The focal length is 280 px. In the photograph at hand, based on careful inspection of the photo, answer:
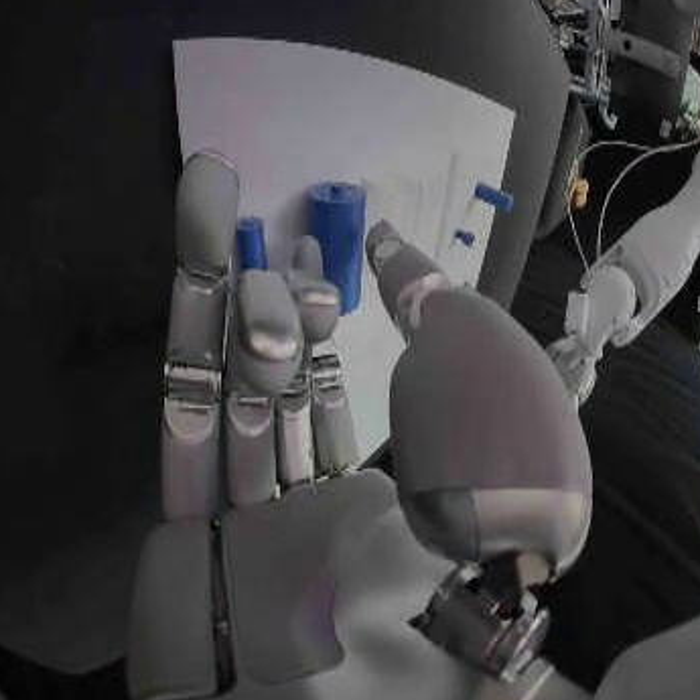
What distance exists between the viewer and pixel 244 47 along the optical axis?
0.084 m

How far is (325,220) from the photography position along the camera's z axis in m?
0.130

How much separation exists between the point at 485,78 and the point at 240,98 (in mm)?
249

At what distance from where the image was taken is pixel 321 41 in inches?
4.02

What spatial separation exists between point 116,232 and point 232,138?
0.062 metres

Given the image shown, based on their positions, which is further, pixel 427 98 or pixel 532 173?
pixel 532 173

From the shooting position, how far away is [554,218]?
127.5 cm

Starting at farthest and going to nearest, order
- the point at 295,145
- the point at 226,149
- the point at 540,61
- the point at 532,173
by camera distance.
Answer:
the point at 532,173 > the point at 540,61 > the point at 295,145 > the point at 226,149

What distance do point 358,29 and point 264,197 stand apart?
0.310ft

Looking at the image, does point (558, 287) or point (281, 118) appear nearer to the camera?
point (281, 118)

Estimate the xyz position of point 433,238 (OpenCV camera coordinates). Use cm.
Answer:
(8.1, -8.6, 24.7)

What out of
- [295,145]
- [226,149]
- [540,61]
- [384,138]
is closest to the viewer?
[226,149]

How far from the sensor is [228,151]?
0.342 ft

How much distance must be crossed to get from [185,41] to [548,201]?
67.19 inches

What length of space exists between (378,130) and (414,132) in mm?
39

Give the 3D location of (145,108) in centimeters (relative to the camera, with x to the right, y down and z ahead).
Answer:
(-8.3, -7.4, 7.3)

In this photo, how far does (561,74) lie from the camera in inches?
13.38

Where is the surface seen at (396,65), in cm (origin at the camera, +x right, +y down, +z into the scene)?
(2.9, -14.4, 13.5)

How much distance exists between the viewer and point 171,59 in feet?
0.228

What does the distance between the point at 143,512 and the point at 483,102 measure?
0.417 meters

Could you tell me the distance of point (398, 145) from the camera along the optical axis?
0.546 ft

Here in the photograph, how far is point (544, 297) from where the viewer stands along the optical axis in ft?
6.735

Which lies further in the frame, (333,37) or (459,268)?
(459,268)
